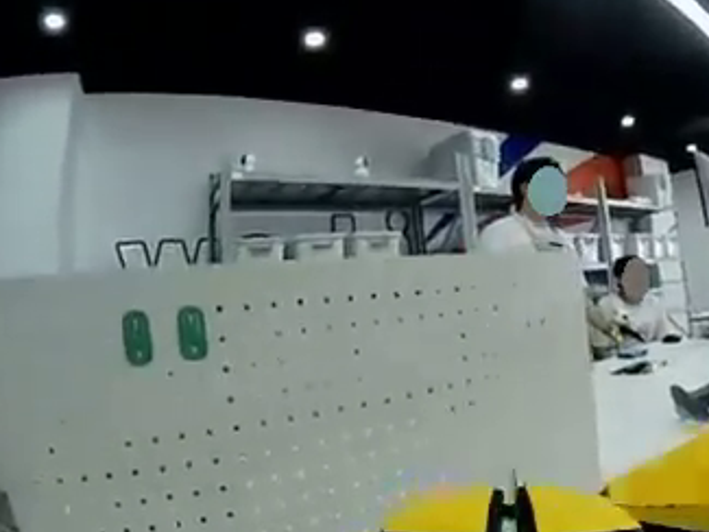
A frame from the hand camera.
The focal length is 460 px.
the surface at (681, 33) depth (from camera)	269.0 cm
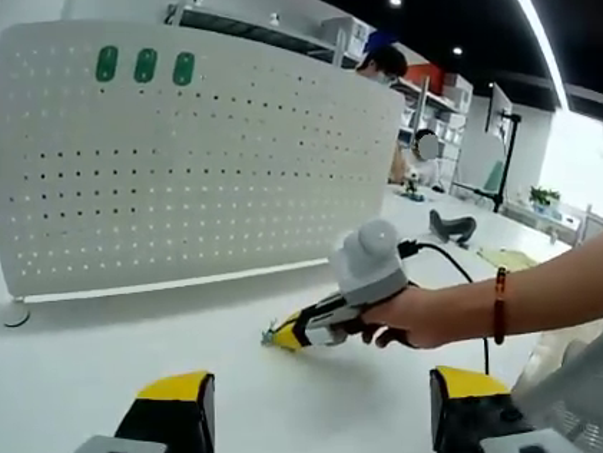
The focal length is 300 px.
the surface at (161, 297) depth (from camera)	40.3 cm
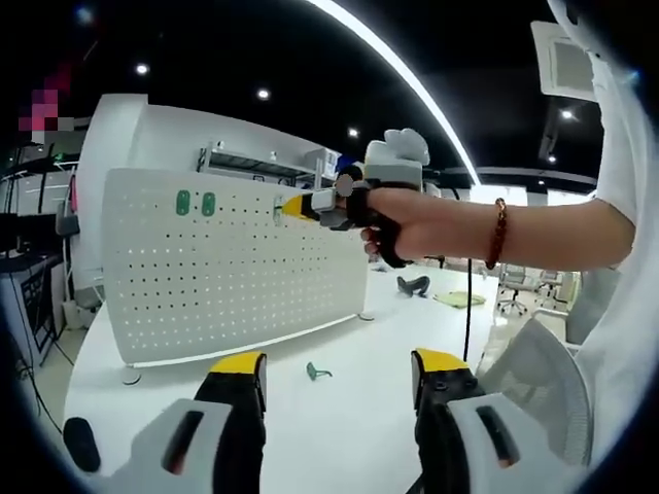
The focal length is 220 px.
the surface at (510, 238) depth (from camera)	13.9 cm
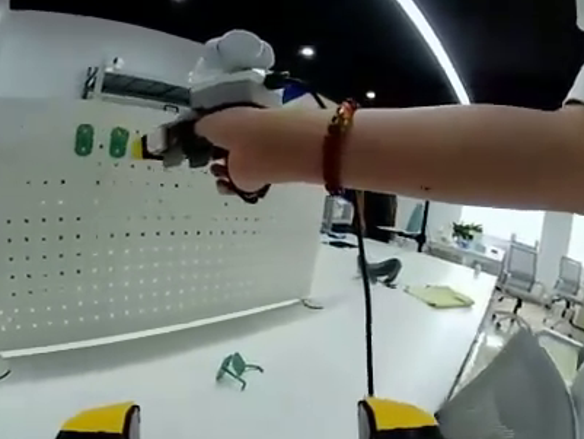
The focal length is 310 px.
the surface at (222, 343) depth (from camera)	48.6 cm
